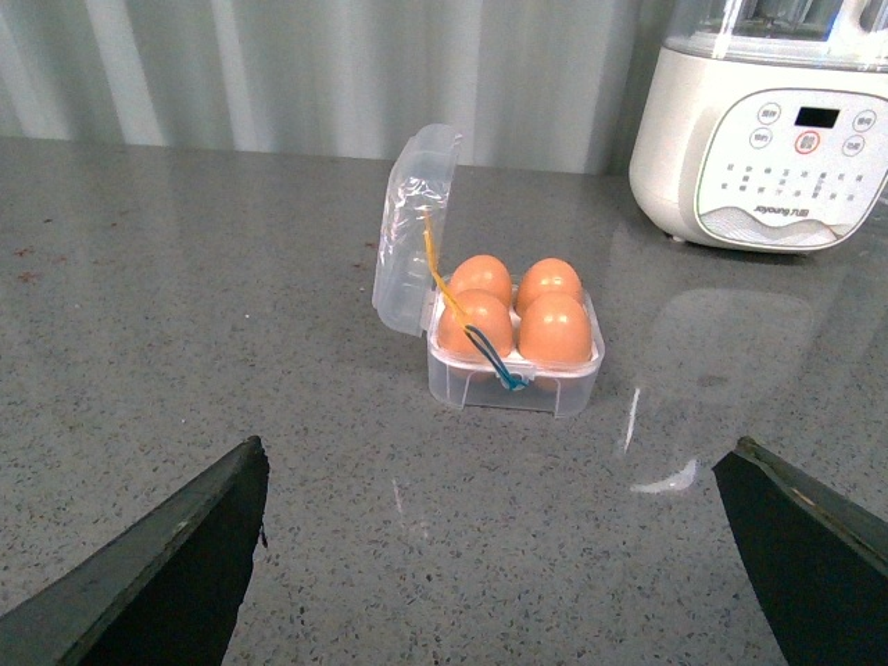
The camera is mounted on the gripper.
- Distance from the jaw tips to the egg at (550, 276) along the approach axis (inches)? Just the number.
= 9.2
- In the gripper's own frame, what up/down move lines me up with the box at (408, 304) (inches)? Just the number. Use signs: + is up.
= -2.4
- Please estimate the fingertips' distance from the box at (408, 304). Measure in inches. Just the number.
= 7.9
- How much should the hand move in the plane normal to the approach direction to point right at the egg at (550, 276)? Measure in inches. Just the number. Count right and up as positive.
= 2.2, -2.6
